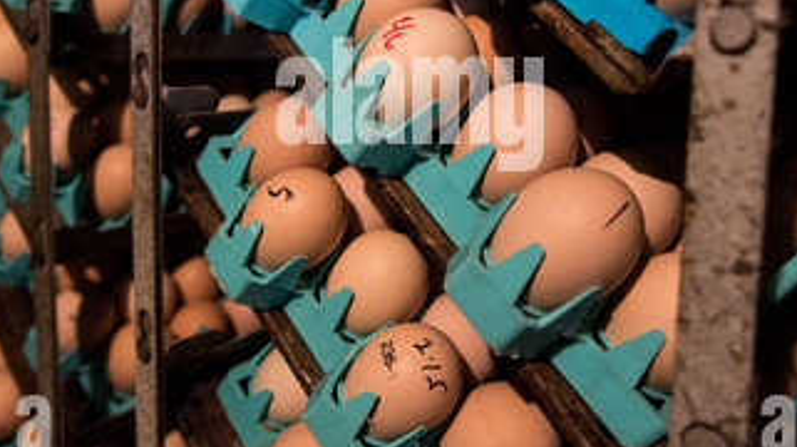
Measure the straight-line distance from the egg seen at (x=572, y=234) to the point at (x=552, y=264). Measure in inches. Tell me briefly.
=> Somewhere around 0.4 inches.
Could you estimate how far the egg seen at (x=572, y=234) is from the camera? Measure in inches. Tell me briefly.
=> Maybe 9.5 inches.
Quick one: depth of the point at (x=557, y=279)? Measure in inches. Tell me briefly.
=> 9.5 inches, roughly.
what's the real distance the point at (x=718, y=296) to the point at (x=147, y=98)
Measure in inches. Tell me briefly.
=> Roughly 8.1 inches in a straight line.
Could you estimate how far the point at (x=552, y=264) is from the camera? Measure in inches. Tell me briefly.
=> Around 9.5 inches.
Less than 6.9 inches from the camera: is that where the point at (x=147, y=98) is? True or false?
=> False
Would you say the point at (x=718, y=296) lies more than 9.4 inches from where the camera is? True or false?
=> False
